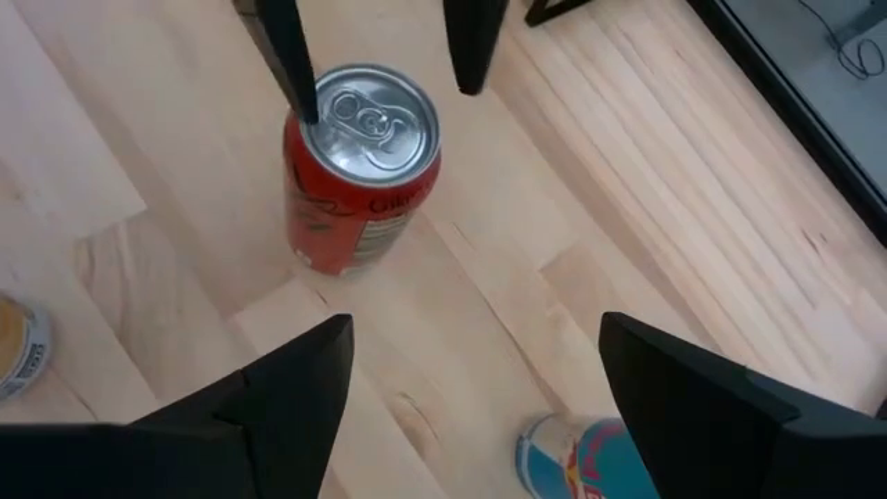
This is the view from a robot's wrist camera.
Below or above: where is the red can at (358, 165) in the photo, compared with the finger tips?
Above
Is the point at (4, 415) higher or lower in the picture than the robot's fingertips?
Lower
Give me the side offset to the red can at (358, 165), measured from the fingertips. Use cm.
4.0 cm to the left
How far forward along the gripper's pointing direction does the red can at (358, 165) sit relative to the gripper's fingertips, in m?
About 0.068 m
